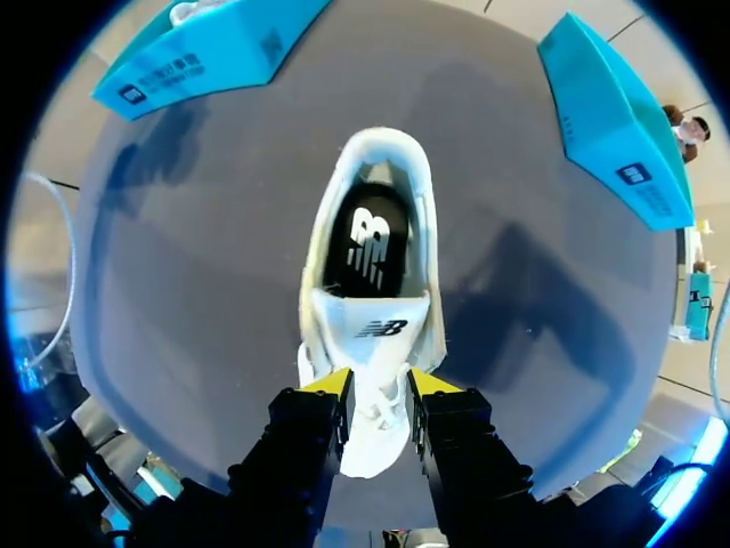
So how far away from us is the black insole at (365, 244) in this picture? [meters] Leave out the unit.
0.183
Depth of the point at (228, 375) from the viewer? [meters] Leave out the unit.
0.215
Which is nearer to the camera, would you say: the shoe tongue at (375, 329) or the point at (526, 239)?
shoe tongue at (375, 329)
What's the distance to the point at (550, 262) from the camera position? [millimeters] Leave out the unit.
234
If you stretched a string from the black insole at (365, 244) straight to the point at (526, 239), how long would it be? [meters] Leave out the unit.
0.182
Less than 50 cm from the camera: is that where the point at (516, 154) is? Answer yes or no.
Yes.
